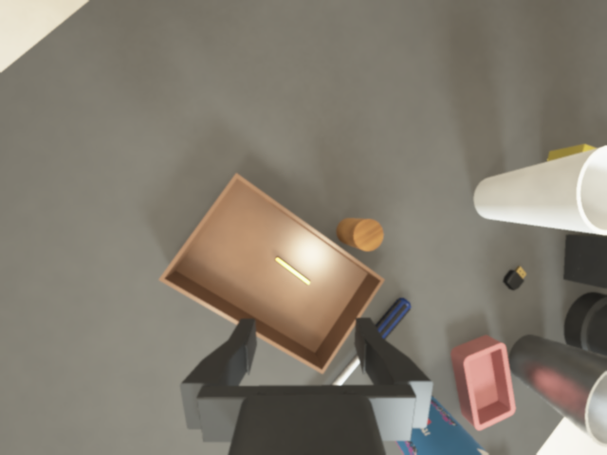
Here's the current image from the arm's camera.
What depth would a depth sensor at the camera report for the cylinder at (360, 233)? 20.1 centimeters
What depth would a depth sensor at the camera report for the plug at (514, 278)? 28.1 centimeters
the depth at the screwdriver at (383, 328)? 24.5 centimeters
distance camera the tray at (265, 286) 23.0 centimeters
